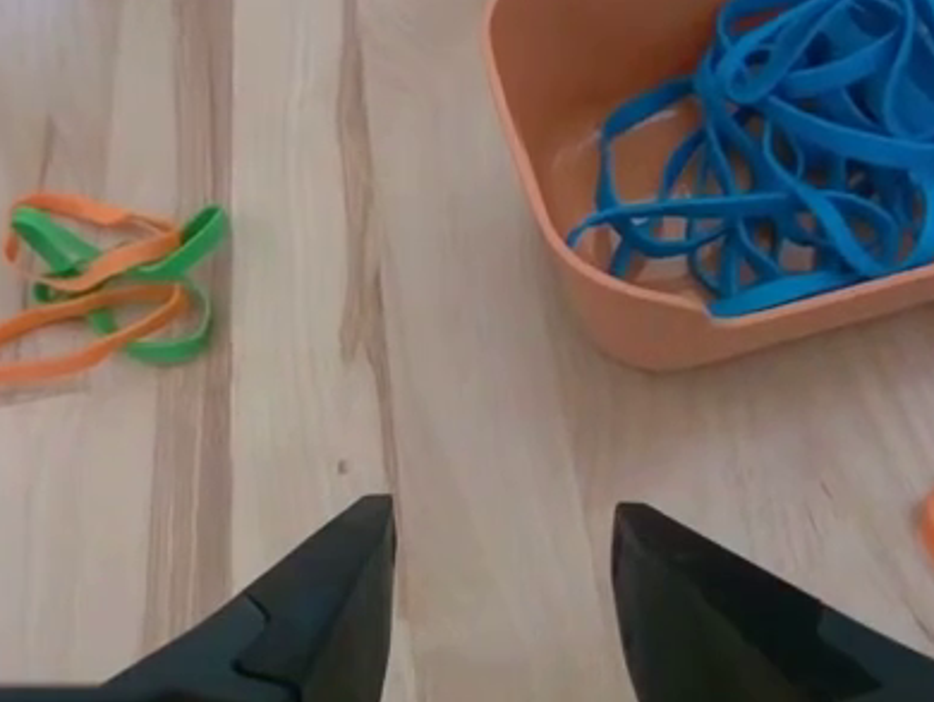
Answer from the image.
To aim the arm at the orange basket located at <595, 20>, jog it 0.031 m to the right and 0.076 m up.
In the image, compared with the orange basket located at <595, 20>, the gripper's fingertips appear lower.
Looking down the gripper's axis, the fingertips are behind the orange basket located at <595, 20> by 0.130 m.
